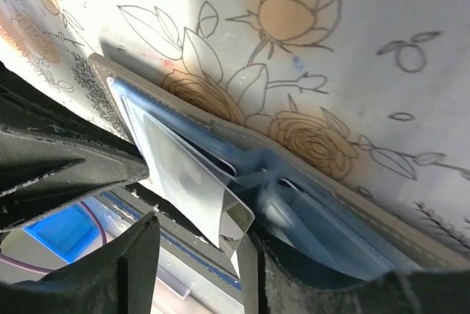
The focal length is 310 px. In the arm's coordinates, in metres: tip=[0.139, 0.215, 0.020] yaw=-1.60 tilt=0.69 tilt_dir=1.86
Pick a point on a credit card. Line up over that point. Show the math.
Credit card: pixel (182, 167)
Going straight down, the gripper lands at: (199, 214)
Error right in the picture ~ -0.012 m
Error up in the picture ~ 0.027 m
Picture right, in the arm's axes = (cos(yaw), sin(yaw)) = (cos(-1.60), sin(-1.60)) = (-0.029, -1.000)
Picture up, in the arm's axes = (-sin(yaw), cos(yaw)) = (1.000, -0.029)
Move = error right * picture right + error up * picture up = -0.012 * (-0.029, -1.000) + 0.027 * (1.000, -0.029) = (0.027, 0.011) m
Goal = tip + move = (0.139, 0.215) + (0.027, 0.011) = (0.166, 0.226) m
Length of the move = sqrt(0.027**2 + 0.011**2) = 0.029 m
Lined up before moving (within 0.02 m)? 0.029 >= 0.02, so no
